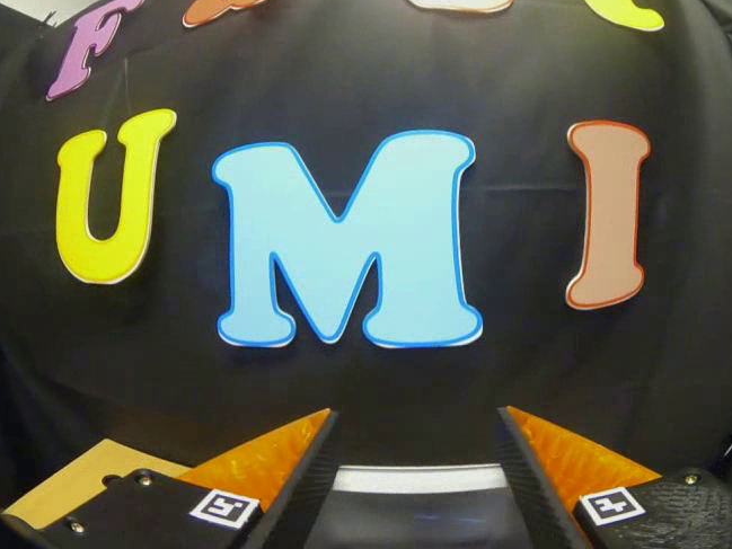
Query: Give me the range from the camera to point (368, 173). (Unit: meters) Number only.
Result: 0.415
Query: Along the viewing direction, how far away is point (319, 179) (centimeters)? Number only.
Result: 42.4
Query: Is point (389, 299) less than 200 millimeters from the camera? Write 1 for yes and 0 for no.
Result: 0
